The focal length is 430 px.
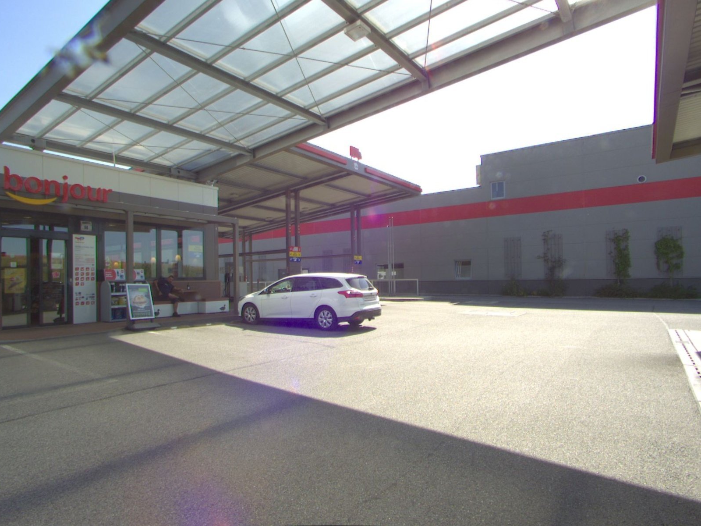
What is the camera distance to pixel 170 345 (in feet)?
28.7

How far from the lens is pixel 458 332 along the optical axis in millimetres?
11306

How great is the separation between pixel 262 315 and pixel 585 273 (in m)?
21.4

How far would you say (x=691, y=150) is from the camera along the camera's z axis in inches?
474

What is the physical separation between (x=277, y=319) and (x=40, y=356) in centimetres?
579

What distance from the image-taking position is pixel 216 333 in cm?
1050

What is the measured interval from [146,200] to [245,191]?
33.1 feet

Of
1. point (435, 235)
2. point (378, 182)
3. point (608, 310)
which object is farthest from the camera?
point (435, 235)

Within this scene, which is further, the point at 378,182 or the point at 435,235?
the point at 435,235

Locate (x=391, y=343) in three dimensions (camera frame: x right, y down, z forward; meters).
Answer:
(0.88, 1.71, 9.45)

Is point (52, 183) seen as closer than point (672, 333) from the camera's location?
Yes

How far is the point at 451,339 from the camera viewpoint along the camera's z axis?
10241 mm

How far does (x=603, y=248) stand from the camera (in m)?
25.6

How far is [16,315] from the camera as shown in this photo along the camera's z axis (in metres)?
14.5

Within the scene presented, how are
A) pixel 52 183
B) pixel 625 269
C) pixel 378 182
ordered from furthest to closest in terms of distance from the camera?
pixel 625 269
pixel 378 182
pixel 52 183

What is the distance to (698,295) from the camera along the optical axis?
907 inches

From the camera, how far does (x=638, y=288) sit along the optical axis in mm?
24565

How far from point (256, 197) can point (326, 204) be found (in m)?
5.58

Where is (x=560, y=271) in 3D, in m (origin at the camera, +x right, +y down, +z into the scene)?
(12.72, 0.52, 26.76)

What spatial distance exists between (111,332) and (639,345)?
39.7ft

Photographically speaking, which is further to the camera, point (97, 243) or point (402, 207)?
point (402, 207)

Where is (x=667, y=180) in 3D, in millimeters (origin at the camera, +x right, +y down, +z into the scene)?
(17005, -4236, 24069)

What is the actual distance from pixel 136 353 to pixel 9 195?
184 inches
